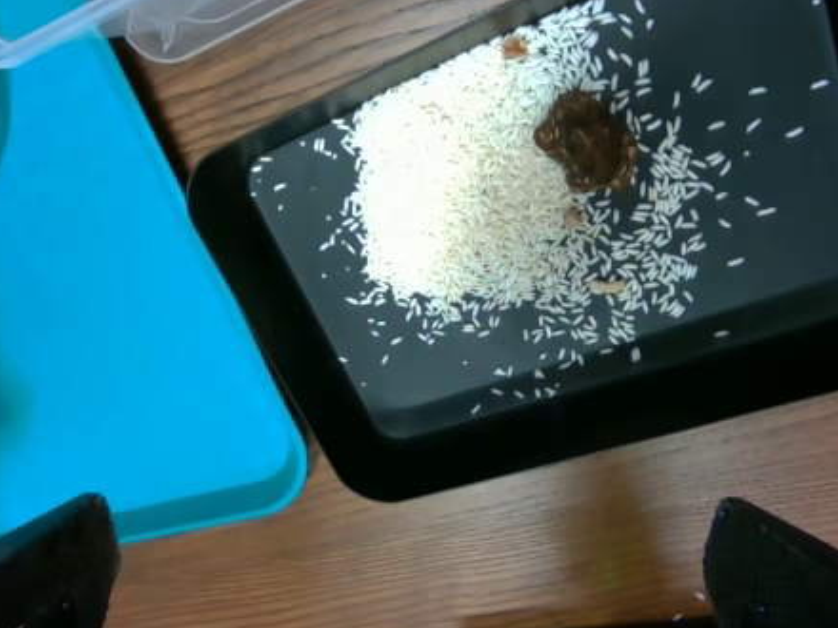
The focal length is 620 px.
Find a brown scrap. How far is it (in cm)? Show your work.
Pixel: (585, 137)
Edge pixels: (552, 108), (629, 185)
Size in the image = √((629 - 552)² + (185 - 108)²) = 109 px
True size ≈ 4.5 cm
Distance from the camera = focal length × true size / size in the image = 620 × 4.5 / 109 = 25.6 cm
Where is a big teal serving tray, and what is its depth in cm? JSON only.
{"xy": [52, 294], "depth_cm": 34.2}
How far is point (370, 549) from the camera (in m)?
0.38
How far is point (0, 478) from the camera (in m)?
0.41
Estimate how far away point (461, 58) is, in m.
0.25
